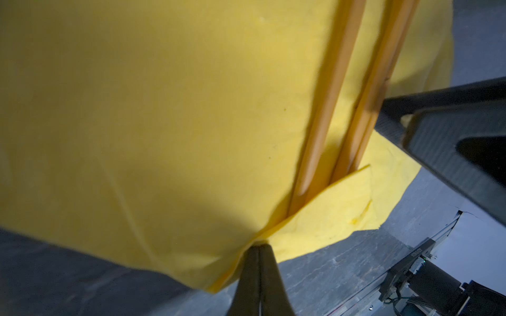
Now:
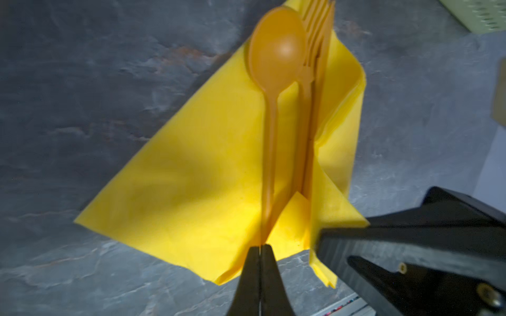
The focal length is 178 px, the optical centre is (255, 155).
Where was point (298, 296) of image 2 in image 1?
[324, 296]
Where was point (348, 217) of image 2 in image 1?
moved
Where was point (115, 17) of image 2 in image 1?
out of view
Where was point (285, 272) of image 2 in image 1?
[318, 275]
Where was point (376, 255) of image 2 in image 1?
moved
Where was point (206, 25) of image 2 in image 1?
out of view
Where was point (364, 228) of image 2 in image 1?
moved
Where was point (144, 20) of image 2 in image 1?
out of view
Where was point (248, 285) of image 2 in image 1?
on the gripper
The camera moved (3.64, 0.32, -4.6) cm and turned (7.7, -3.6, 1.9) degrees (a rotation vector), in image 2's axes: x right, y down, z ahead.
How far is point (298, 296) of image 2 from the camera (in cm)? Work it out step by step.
Match in image 1: (324, 296)
Lens distortion: small, but non-square pixels can throw off triangulation
Depth by eye ≈ 20.0 cm
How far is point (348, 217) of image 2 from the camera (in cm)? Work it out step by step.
Match in image 1: it moved, so can't triangulate
Depth by eye ≈ 9.3 cm
